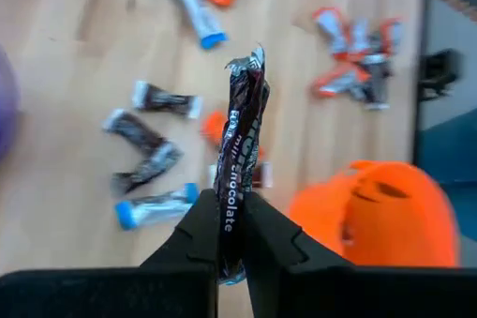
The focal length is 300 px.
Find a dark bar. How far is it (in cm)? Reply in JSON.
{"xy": [241, 141], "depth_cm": 9.3}
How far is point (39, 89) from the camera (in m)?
0.325
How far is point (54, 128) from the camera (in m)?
0.325
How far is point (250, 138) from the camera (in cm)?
9.3
